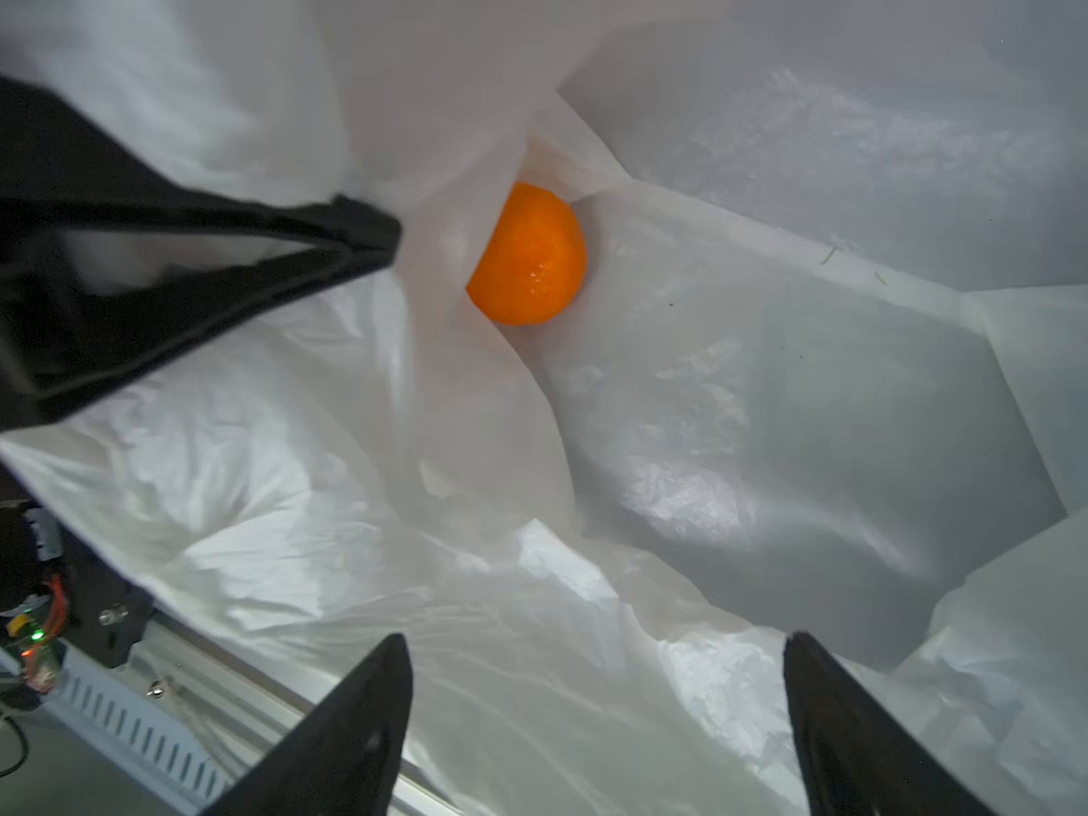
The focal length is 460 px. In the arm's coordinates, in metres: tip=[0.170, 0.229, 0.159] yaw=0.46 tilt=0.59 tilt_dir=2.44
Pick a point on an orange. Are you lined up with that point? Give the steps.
Orange: at (528, 253)
Where the gripper would land: (664, 524)
Error right in the picture ≈ -0.057 m
Error up in the picture ≈ 0.119 m
Picture right, in the arm's axes = (cos(yaw), sin(yaw)) = (cos(0.46), sin(0.46)) = (0.896, 0.444)
Picture up, in the arm's axes = (-sin(yaw), cos(yaw)) = (-0.444, 0.896)
Move = error right * picture right + error up * picture up = -0.057 * (0.896, 0.444) + 0.119 * (-0.444, 0.896) = (-0.104, 0.081) m
Target = tip + move = (0.170, 0.229) + (-0.104, 0.081) = (0.066, 0.310) m
Length of the move = sqrt((-0.104)^2 + 0.081^2) = 0.132 m
Lined up (within 0.02 m)? 0.132 >= 0.02, so no
